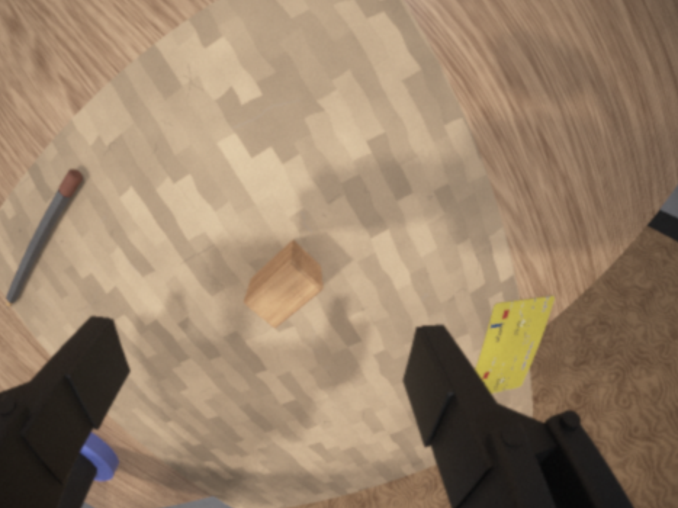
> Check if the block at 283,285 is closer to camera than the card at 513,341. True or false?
True
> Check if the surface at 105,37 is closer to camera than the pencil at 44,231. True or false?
True
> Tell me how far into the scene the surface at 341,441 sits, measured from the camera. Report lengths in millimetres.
Approx. 235 millimetres
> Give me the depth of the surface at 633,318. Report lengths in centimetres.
Approx. 42.7 centimetres
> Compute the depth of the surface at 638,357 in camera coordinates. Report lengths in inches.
Approx. 14.8 inches
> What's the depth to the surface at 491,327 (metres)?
Approx. 0.201 metres
